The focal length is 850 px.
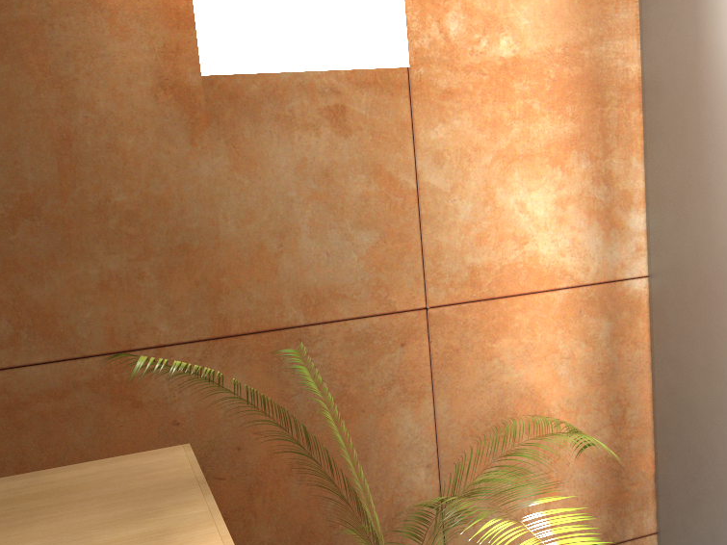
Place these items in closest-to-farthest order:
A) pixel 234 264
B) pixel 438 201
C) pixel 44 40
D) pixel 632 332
pixel 44 40
pixel 234 264
pixel 438 201
pixel 632 332

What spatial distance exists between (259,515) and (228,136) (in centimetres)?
109

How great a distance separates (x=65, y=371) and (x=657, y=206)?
6.11ft

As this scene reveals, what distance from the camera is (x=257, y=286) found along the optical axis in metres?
2.43

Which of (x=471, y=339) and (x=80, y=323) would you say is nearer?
(x=80, y=323)

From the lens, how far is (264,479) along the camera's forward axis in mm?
2480

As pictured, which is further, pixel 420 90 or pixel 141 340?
pixel 420 90

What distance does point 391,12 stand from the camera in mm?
2596

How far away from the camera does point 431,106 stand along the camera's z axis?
2.54 metres

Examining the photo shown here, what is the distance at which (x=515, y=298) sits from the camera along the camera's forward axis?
2.69 m

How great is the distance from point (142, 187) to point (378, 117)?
69 centimetres

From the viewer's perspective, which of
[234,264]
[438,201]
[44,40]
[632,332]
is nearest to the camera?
[44,40]

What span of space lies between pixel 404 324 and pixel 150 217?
80cm

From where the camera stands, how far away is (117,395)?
233cm

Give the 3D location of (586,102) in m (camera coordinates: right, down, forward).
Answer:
(0.71, -0.54, 2.70)

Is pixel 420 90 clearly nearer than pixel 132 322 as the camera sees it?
No

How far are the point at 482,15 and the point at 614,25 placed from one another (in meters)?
0.46

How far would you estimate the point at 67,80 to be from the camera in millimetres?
2229

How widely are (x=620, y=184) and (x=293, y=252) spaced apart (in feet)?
3.65

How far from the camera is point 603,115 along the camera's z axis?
2.73m

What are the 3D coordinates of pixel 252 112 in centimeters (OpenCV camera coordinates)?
(-30, -44, 238)

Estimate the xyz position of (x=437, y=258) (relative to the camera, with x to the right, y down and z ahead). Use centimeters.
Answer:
(23, -4, 259)

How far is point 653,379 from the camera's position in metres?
2.87
